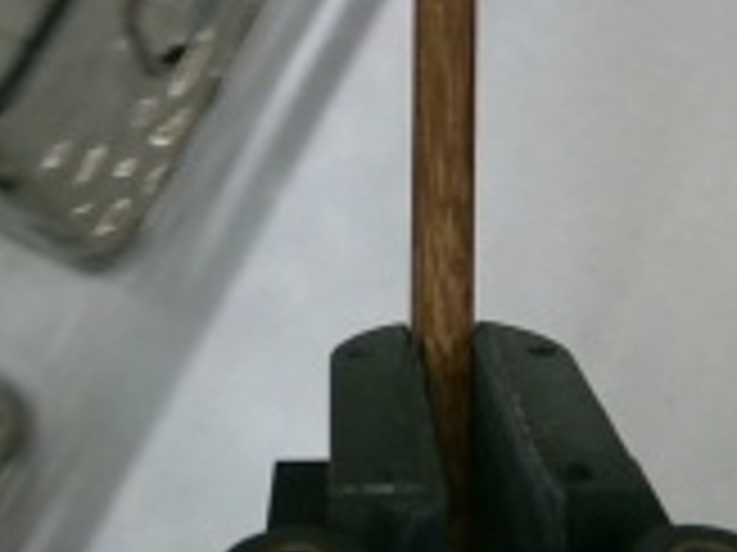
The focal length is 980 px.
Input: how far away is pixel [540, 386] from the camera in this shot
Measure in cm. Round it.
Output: 9 centimetres
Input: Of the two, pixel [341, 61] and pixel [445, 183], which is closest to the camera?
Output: pixel [445, 183]
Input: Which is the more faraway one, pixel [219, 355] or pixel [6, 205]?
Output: pixel [219, 355]
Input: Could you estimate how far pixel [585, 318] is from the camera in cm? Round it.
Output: 21 centimetres
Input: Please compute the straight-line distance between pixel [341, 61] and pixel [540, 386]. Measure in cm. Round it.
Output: 15 centimetres
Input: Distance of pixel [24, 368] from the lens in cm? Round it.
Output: 20 centimetres
